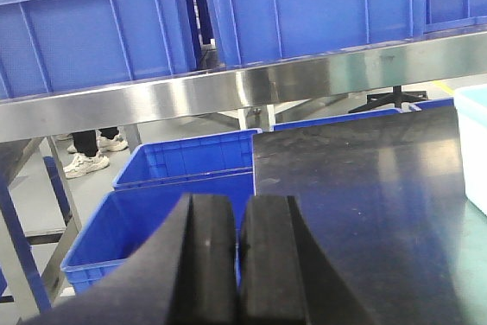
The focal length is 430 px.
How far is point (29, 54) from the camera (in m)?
0.650
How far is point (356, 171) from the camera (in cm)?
48.0
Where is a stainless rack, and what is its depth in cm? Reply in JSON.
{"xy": [218, 91], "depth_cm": 62.1}
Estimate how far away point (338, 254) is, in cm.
35.0
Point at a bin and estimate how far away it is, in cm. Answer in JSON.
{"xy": [486, 149], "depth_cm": 33.4}
